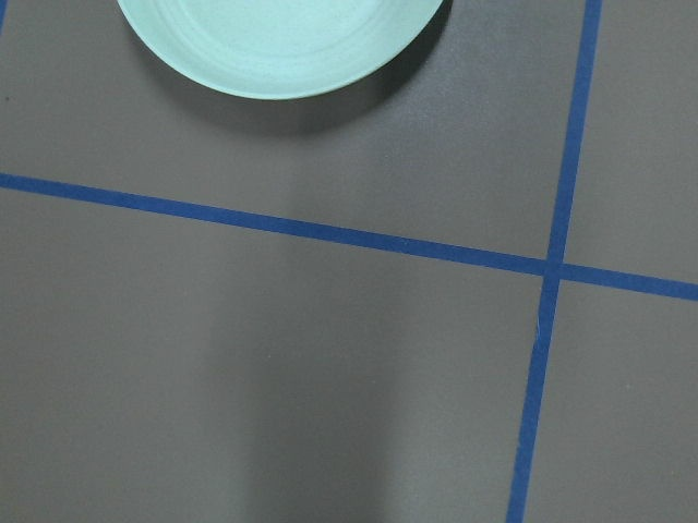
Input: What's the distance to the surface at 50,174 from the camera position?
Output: ~34.9 cm
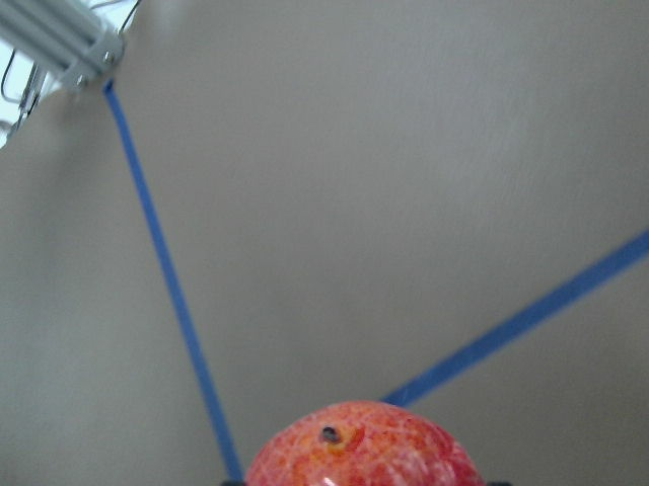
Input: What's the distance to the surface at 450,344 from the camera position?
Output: ~23.9 cm
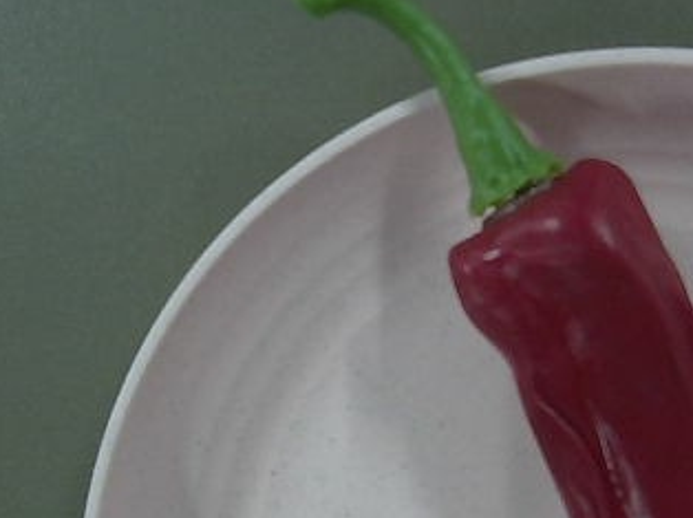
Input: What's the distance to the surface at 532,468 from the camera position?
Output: ~19.4 cm
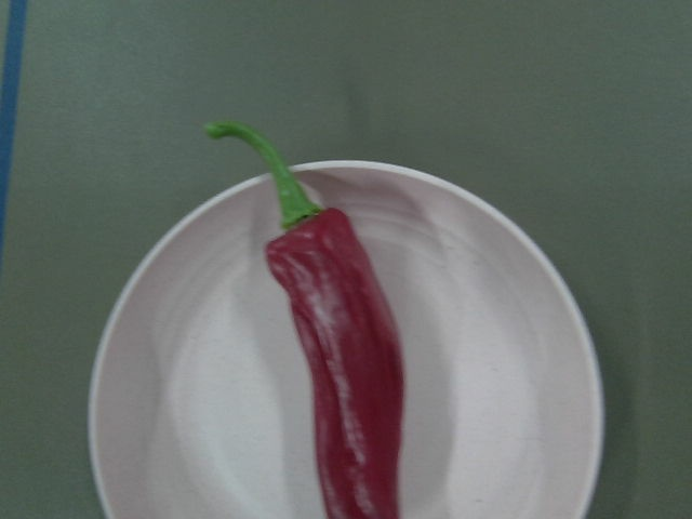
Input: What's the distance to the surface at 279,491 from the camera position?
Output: ~21.5 cm
